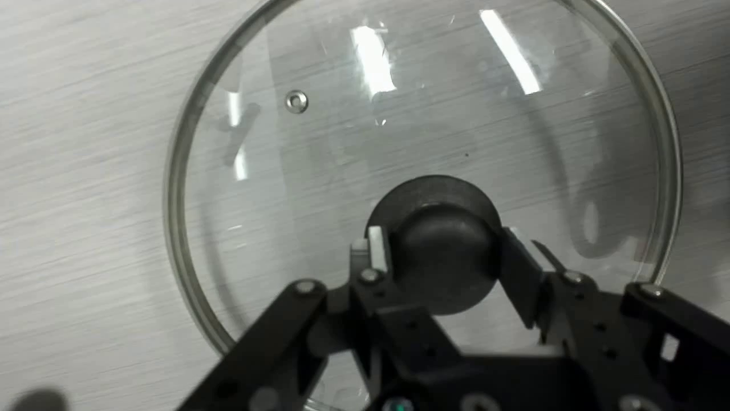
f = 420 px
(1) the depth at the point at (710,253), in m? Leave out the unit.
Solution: 0.270
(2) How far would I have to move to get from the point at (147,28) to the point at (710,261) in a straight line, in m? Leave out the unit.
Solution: 0.372
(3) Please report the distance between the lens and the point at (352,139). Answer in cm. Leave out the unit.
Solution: 25.0
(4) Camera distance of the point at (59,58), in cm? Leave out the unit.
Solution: 23.9
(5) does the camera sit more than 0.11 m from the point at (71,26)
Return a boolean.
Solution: True
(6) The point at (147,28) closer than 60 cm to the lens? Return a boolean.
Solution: True
